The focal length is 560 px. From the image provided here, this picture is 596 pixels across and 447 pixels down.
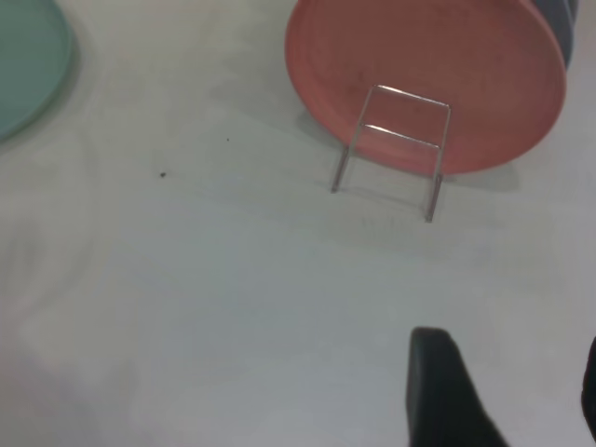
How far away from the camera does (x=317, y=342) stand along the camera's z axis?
0.44m

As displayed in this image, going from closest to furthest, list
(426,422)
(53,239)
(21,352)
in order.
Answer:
1. (426,422)
2. (21,352)
3. (53,239)

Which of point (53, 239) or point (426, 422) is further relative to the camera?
point (53, 239)

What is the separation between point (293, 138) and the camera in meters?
0.52

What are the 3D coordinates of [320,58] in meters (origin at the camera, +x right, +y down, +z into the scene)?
(0.022, -0.137, 0.456)

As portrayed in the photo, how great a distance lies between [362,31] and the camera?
42.1 centimetres

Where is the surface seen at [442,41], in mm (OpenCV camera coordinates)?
(106, -132, 404)

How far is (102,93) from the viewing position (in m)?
0.55

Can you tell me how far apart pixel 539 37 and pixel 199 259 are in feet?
0.97

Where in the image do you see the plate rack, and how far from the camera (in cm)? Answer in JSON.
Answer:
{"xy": [410, 96], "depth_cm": 45.5}

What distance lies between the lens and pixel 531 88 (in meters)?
0.39

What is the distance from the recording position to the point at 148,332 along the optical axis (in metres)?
0.45

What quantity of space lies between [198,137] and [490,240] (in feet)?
0.89

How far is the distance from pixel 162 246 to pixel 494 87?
288mm

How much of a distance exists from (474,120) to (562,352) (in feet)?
0.62

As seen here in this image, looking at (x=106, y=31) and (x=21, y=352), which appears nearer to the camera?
(x=21, y=352)

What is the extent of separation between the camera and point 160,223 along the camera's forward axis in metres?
0.49

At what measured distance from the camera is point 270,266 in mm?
466
